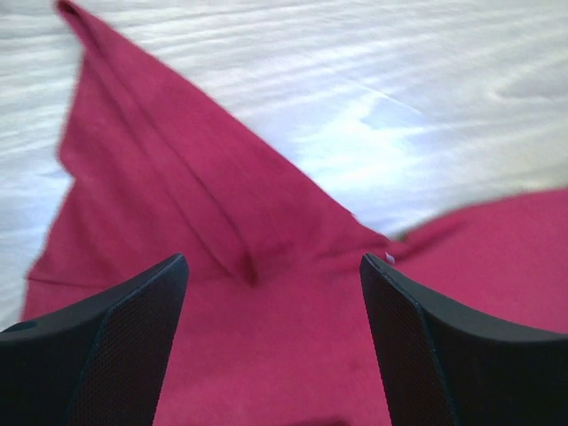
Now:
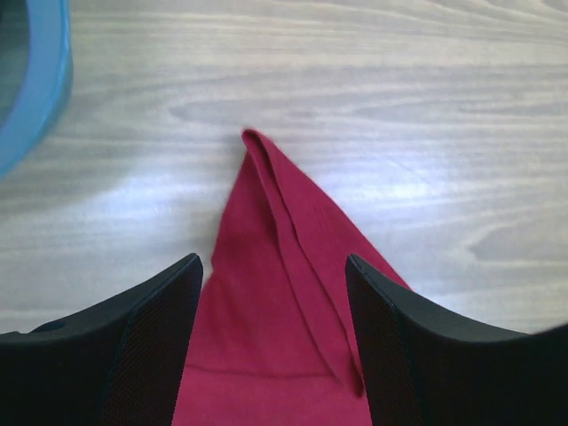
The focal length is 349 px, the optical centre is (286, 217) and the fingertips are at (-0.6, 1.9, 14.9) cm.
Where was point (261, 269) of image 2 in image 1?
[124, 168]
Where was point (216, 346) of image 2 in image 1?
[85, 256]
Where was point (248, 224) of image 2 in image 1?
[100, 122]
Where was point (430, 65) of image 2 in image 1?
out of view
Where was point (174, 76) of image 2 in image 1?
out of view
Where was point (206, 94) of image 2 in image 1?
out of view
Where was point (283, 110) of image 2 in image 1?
out of view
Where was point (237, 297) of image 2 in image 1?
[101, 201]
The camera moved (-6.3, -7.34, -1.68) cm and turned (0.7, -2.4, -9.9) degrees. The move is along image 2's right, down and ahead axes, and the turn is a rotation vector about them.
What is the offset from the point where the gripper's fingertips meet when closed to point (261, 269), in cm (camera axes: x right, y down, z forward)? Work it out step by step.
In image 1: (124, 168)
Lens distortion: small
Without the rotation = (124, 168) rotated by (-0.7, 2.4, 9.9) degrees = (152, 148)
Shift in y = 148 - 269 = -121 px
Pixels from centre = 148 - 217 = -69 px
Depth = (focal length * move down - pixels from centre * move ahead) / shift = (349 * (-7.34) - (-69) * (-1.68)) / (-121) = (-2561.66 - 115.92) / (-121) = -2677.58 / (-121) = 22.1 cm
Right of the camera = (x - centre x) * depth / focal length = (261 - 286) * 22.1 / 349 = -1.6 cm
Down from the camera = (y - centre y) * depth / focal length = (269 - 217) * 22.1 / 349 = 3.3 cm
From the fingertips = (right, down, depth) - fingertips = (-1.6, 3.3, 22.1) - (-0.6, 1.9, 14.9) = (-1.0, 1.4, 7.2) cm
Would closing now pinch that exact spot? no
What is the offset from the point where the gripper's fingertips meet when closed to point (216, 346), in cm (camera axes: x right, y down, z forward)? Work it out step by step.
In image 1: (85, 256)
Lens distortion: small
Without the rotation = (85, 256) rotated by (-0.7, 2.4, 9.9) degrees = (100, 226)
Shift in y = 226 - 346 = -120 px
Pixels from centre = 226 - 217 = 9 px
Depth = (focal length * move down - pixels from centre * move ahead) / shift = (349 * (-7.34) - 9 * (-1.68)) / (-120) = (-2561.66 - (-15.12)) / (-120) = -2546.54 / (-120) = 21.2 cm
Right of the camera = (x - centre x) * depth / focal length = (216 - 286) * 21.2 / 349 = -4.3 cm
Down from the camera = (y - centre y) * depth / focal length = (346 - 217) * 21.2 / 349 = 7.8 cm
From the fingertips = (right, down, depth) - fingertips = (-4.3, 7.8, 21.2) - (-0.6, 1.9, 14.9) = (-3.7, 5.9, 6.3) cm
Would closing now pinch that exact spot? no
